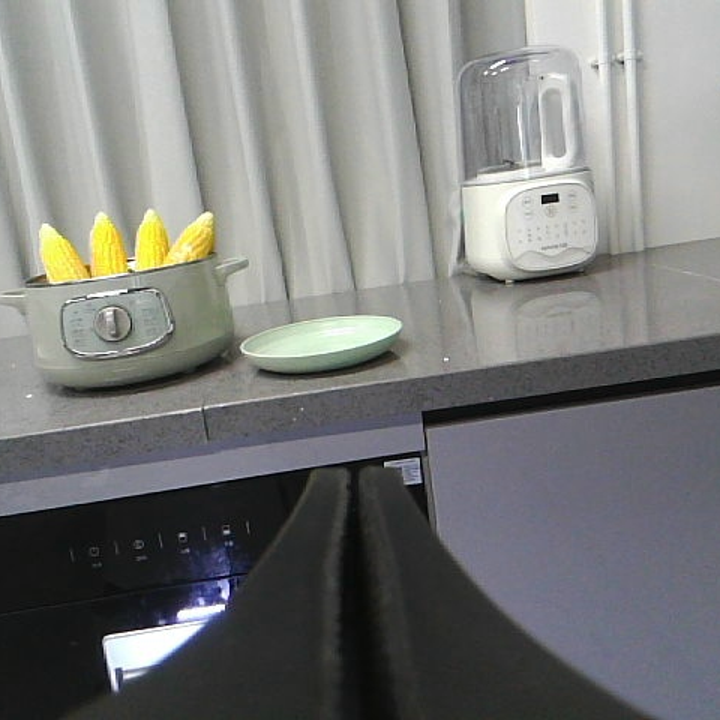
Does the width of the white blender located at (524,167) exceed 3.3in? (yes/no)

Yes

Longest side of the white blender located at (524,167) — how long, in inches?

I make the white blender located at (524,167) about 14.3in.

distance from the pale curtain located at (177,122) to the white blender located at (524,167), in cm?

Around 59.8cm.

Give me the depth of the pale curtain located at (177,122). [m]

That's 1.300m.

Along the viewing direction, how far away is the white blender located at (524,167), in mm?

1205mm from the camera.

